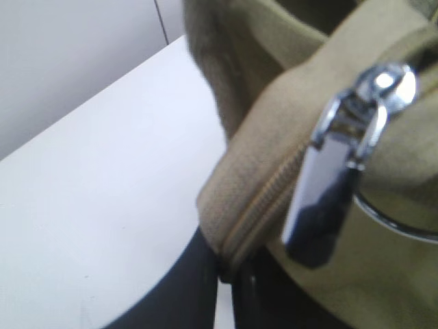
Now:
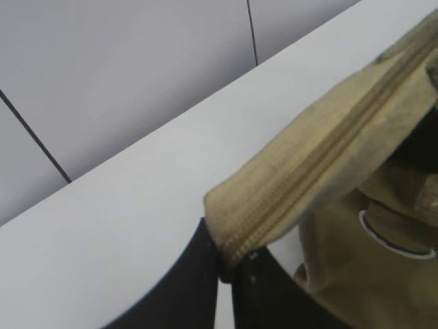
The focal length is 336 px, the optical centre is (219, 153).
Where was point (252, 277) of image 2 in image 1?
on the gripper
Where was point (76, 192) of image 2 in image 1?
out of view
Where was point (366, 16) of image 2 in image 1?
out of view
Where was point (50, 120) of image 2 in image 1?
out of view
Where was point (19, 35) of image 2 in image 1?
out of view
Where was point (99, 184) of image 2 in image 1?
out of view
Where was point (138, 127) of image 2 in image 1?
[16, 133]
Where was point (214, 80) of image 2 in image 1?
[115, 68]
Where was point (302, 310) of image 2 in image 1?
on the gripper
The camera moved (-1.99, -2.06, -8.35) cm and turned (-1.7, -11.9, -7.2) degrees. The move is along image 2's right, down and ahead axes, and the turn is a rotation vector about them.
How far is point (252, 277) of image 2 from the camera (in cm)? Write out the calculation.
In image 1: it moves with the camera, so can't triangulate
Depth ≈ 8.0 cm
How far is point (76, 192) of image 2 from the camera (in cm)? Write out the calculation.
In image 1: out of view, so can't triangulate
Depth ≈ 43.3 cm
